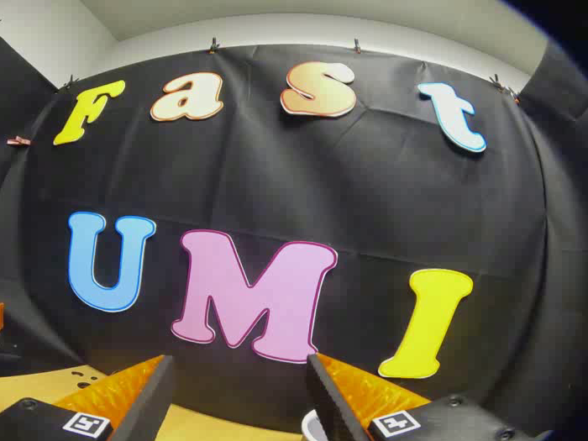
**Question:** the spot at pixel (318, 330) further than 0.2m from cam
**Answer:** Yes

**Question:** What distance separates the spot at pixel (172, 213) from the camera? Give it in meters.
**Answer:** 0.636m

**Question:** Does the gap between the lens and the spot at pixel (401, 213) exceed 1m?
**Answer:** No

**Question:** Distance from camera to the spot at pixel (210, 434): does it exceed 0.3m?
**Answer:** Yes

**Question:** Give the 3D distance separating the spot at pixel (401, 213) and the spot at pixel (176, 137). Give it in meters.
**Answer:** 0.629m

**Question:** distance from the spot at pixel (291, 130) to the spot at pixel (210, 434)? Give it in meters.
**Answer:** 0.924m

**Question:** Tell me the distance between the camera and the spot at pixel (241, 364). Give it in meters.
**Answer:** 0.570m

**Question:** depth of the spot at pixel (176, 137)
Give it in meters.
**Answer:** 0.671m

